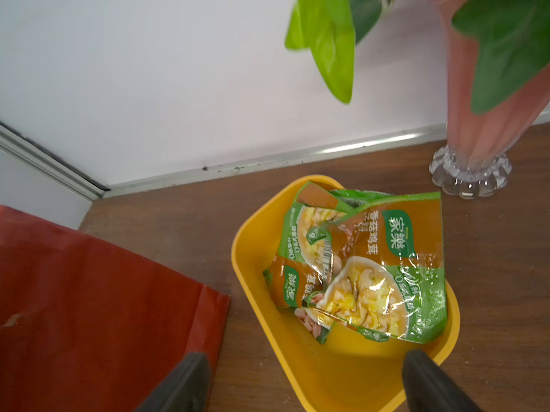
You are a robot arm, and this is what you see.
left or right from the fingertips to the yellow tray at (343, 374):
right
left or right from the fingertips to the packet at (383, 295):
right
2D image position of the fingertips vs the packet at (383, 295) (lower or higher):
lower
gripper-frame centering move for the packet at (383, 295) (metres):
0.085 right; 0.080 down
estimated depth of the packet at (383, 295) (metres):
0.235
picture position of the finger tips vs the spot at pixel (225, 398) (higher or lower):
higher
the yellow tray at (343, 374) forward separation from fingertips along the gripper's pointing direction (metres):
0.105
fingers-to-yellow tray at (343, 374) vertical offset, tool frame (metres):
0.173 down
